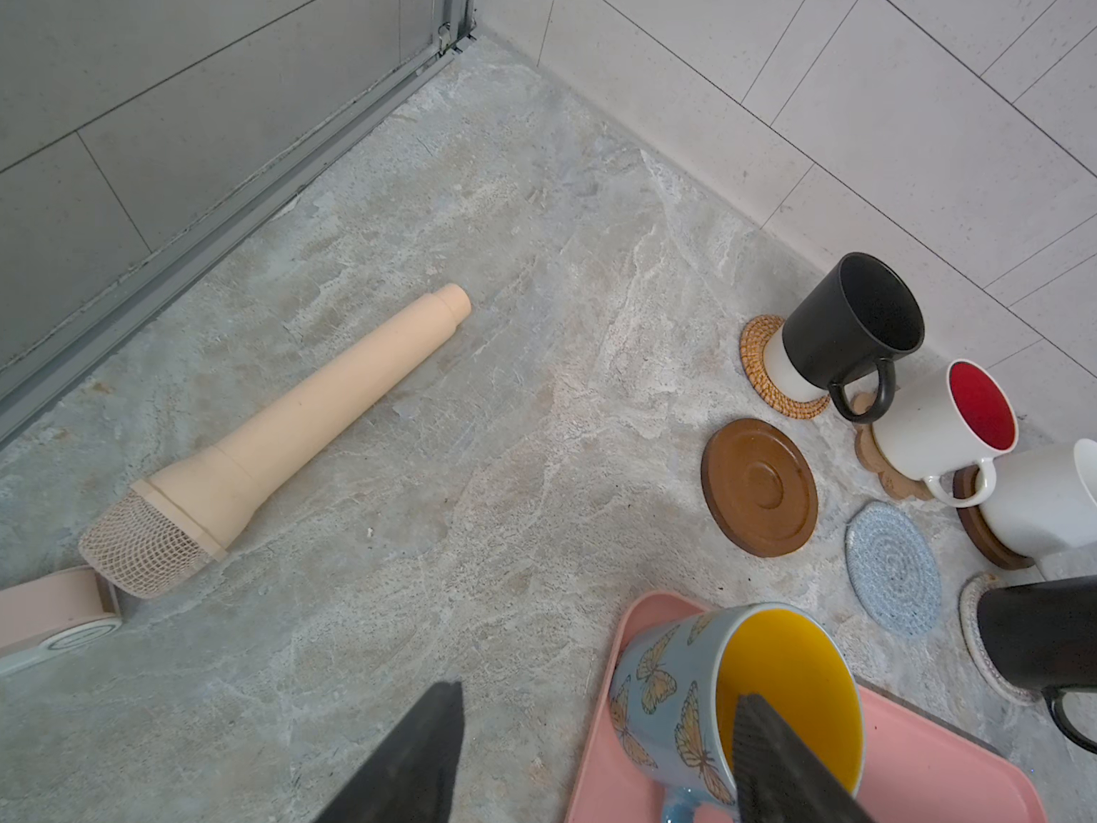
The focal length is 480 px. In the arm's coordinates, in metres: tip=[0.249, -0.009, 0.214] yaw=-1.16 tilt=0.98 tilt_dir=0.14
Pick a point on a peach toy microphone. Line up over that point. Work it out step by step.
Peach toy microphone: pixel (283, 434)
Where the gripper would land: (451, 695)
Offset right in the picture: about -0.107 m
Offset up in the picture: about 0.119 m
Picture right, in the arm's axes = (cos(yaw), sin(yaw)) = (cos(-1.16), sin(-1.16)) = (0.399, -0.917)
Picture up, in the arm's axes = (-sin(yaw), cos(yaw)) = (0.917, 0.399)
Move = offset right * picture right + offset up * picture up = -0.107 * (0.399, -0.917) + 0.119 * (0.917, 0.399) = (0.066, 0.146) m
Goal = tip + move = (0.249, -0.009) + (0.066, 0.146) = (0.315, 0.137) m
Distance to move = sqrt(0.066^2 + 0.146^2) = 0.160 m
Already lined up (within 0.02 m)? 0.160 >= 0.02, so no
